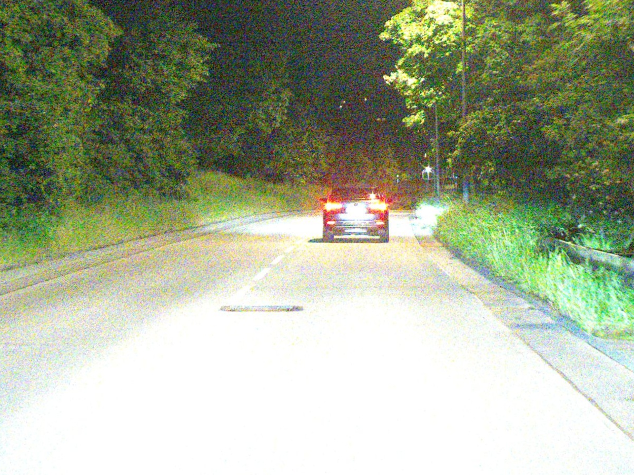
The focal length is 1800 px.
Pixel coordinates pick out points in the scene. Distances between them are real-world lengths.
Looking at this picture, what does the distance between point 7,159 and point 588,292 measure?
46.6 feet

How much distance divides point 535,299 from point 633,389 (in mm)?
9465

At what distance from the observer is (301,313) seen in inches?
810

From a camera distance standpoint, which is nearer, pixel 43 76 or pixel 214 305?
pixel 214 305

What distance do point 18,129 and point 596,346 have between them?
50.5 ft

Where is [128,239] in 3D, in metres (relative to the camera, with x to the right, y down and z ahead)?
(-4.22, 0.04, 40.52)

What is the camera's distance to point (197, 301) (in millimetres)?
22628

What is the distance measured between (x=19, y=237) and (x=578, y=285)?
12.7 m

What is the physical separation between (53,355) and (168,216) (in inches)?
1295

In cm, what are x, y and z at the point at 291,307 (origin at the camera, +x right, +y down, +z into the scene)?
(-31, 84, 2189)

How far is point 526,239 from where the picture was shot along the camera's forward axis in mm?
27270

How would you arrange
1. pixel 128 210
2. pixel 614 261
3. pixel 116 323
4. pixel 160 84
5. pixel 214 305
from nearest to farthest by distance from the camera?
pixel 116 323 → pixel 614 261 → pixel 214 305 → pixel 128 210 → pixel 160 84

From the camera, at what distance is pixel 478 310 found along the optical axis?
20832 millimetres

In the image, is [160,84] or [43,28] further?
[160,84]

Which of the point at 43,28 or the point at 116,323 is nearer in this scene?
the point at 116,323

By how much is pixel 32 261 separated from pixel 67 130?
8.27ft

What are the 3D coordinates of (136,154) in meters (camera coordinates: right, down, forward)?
(-5.06, -2.32, 50.68)

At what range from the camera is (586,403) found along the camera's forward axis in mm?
12308

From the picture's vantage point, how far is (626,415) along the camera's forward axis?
11.7m

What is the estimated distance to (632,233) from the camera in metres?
22.2

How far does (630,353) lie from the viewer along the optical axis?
15.3 metres

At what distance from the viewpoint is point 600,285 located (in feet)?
61.0

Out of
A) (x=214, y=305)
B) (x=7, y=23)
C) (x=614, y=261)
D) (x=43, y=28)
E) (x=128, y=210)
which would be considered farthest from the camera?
(x=128, y=210)
